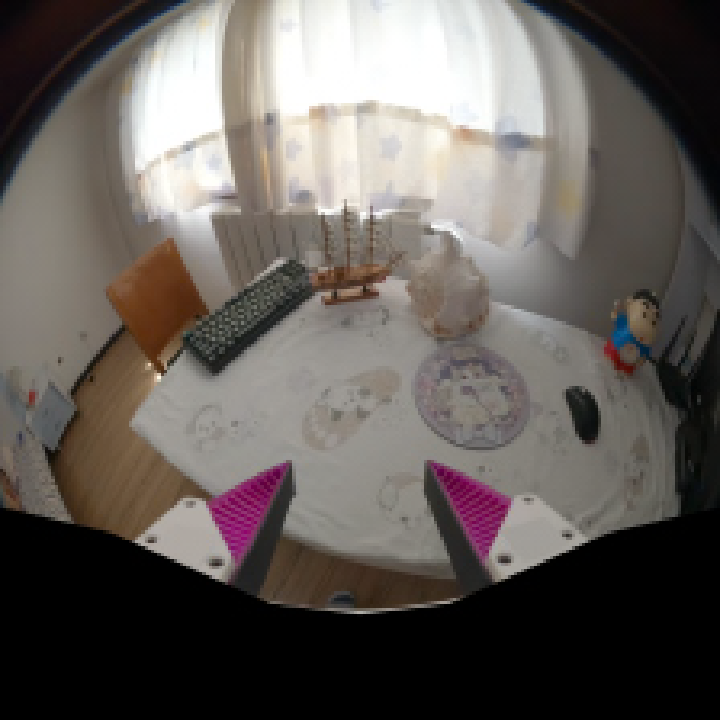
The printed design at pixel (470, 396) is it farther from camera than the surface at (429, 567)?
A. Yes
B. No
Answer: A
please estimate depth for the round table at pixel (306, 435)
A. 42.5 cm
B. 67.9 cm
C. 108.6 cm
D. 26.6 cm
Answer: A
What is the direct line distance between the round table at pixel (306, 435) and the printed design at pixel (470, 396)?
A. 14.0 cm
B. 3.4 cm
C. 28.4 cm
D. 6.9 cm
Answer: C
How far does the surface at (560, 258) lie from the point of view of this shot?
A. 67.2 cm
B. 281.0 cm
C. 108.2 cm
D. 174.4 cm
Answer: A
